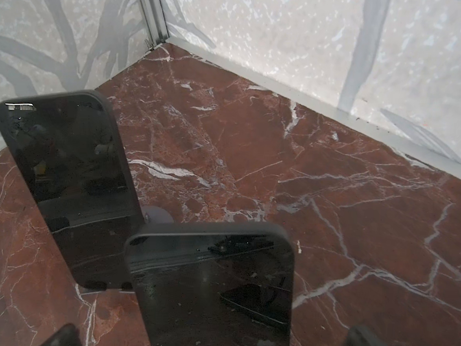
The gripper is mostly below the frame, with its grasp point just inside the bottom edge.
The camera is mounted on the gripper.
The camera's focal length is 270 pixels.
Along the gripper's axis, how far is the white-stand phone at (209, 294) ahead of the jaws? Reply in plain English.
The forward offset of the white-stand phone at (209, 294) from the gripper's fingertips along the gripper's axis is 0.024 m.
